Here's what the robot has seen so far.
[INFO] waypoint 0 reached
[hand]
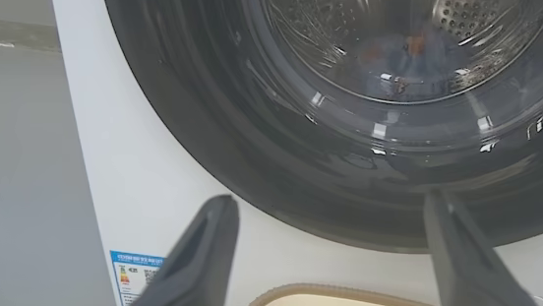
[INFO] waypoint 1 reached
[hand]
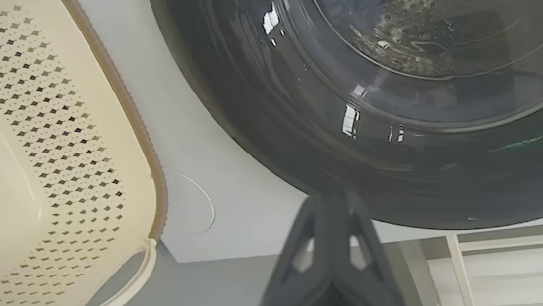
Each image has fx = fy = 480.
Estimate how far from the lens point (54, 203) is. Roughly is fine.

about 21 in

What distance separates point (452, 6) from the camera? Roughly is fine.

about 15 in

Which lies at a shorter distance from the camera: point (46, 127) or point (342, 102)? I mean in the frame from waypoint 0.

point (342, 102)

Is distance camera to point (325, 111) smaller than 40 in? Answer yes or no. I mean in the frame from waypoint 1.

yes

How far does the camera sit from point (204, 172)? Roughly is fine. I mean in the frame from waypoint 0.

about 19 in

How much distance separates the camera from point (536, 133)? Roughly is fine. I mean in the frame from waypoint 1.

about 15 in

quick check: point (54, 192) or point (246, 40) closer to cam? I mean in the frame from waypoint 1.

point (246, 40)

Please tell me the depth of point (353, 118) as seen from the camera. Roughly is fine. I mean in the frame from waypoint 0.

about 17 in

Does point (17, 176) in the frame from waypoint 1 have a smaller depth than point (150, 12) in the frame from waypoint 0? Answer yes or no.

no

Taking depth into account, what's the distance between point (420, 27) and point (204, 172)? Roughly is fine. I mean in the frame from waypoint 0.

about 10 in

